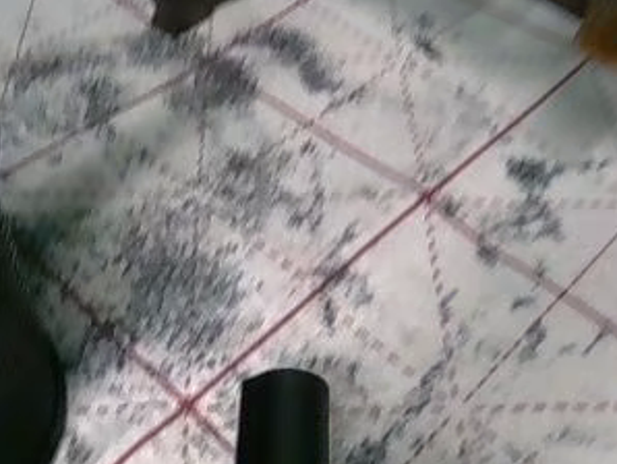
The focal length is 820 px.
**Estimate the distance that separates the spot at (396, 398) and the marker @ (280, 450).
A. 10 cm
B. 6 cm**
B

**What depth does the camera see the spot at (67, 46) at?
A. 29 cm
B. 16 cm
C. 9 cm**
A

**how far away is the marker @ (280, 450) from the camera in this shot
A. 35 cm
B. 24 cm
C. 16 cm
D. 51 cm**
C

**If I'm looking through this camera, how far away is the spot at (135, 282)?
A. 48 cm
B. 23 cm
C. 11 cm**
B

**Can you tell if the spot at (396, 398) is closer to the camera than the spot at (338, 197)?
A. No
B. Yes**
B

